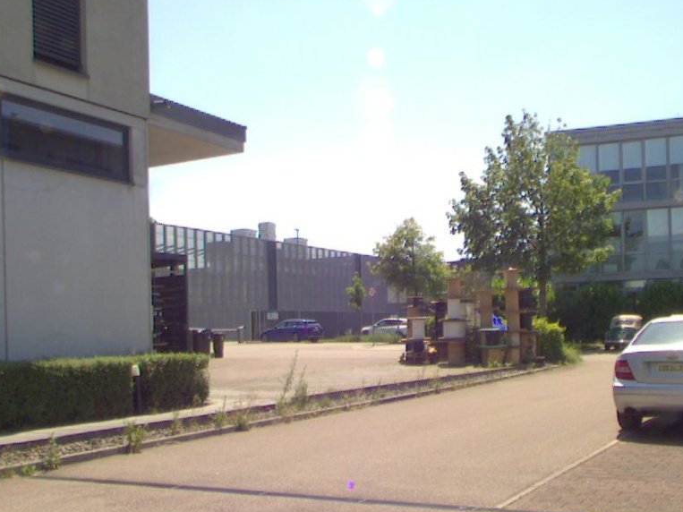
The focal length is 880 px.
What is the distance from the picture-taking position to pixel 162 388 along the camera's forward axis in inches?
535

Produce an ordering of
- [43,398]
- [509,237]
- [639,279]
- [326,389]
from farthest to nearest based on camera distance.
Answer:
[639,279], [509,237], [326,389], [43,398]

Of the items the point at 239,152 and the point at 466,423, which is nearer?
the point at 466,423

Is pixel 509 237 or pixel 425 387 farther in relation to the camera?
pixel 509 237

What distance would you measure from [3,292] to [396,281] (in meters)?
37.5

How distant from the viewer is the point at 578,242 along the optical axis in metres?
39.9

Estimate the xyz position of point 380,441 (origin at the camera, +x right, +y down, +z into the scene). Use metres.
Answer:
(0.49, 2.24, 10.89)

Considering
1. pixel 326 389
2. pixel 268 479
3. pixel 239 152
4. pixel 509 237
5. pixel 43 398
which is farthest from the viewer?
pixel 509 237

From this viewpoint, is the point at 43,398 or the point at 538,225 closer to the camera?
the point at 43,398

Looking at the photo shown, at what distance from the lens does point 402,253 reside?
160 feet

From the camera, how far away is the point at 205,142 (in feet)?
57.0

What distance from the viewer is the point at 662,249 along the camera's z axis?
46314 mm

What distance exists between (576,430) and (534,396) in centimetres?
594

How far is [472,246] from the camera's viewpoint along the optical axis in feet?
132

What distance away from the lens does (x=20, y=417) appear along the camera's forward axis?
11339 millimetres

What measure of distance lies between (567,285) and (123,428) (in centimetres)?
3765

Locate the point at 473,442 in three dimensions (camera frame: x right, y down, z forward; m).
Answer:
(1.61, 2.19, 10.58)

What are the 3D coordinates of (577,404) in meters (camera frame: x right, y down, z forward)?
(4.21, 2.53, 15.40)

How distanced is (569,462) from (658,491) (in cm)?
172

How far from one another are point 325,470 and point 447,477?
134 cm

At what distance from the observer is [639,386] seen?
1044 centimetres

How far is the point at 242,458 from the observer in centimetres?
970

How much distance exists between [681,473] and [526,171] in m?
32.3
